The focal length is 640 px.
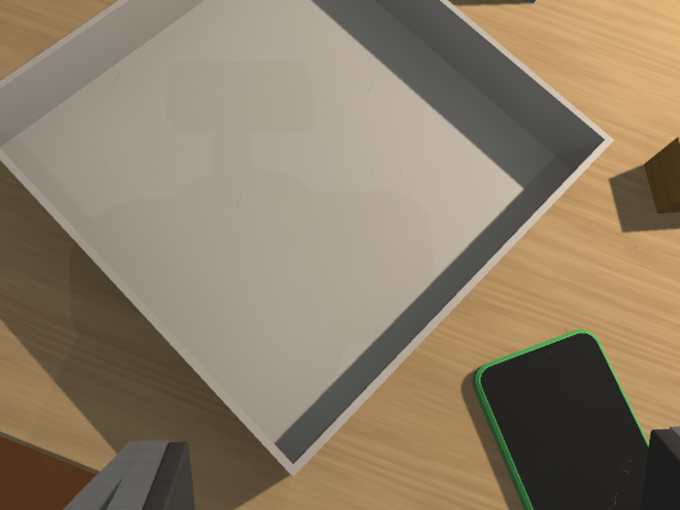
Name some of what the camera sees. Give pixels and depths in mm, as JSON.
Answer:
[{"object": "tray", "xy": [288, 160], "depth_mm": 341}, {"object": "phone", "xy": [573, 458], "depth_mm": 304}]

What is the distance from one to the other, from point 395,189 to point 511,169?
6.6 cm

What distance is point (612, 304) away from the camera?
0.34 metres

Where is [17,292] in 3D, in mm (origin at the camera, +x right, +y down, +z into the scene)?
(-157, 18, 310)

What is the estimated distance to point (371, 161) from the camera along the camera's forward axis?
346 mm

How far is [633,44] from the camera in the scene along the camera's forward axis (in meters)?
0.39

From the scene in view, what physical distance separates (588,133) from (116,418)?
26.8cm

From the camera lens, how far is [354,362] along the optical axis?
31.3 centimetres

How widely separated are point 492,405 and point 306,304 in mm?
101

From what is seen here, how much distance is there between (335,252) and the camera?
32.9 cm

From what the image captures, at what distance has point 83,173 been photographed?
328 millimetres

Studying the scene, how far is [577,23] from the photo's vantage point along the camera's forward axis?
391mm

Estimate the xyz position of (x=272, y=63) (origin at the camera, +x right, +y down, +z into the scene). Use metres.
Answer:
(-0.038, -0.108, 0.359)

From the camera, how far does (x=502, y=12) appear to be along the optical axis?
15.29 inches

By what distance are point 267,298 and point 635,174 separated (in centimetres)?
21.7
